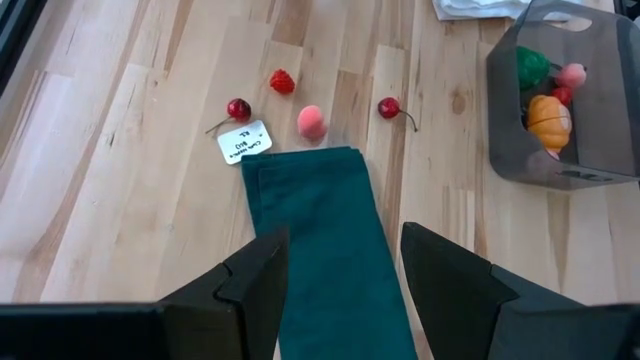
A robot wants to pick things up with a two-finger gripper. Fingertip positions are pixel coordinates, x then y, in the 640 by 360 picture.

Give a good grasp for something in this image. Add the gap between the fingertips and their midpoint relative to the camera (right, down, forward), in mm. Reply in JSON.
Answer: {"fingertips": [[370, 99], [402, 122]], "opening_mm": 46, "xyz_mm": [74, -83, 372]}

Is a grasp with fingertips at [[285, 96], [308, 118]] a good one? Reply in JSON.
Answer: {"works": false, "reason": "misses"}

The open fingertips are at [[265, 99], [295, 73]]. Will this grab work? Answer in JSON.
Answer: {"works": true}

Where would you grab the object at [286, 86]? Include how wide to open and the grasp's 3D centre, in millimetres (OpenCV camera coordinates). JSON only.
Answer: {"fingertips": [[261, 84], [303, 90]], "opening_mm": 47, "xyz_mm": [-43, -106, 357]}

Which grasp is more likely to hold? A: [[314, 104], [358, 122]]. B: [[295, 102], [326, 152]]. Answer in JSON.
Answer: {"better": "B", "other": "slips"}

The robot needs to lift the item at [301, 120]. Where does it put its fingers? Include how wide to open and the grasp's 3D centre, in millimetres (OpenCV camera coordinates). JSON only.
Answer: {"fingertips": [[287, 121], [334, 136]], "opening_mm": 52, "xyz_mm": [-12, -58, 347]}

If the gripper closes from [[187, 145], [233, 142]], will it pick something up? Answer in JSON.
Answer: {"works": false, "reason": "misses"}

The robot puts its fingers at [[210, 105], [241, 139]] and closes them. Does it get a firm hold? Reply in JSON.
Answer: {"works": false, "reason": "slips"}

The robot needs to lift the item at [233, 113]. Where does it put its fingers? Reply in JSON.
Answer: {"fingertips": [[218, 116], [261, 111]]}

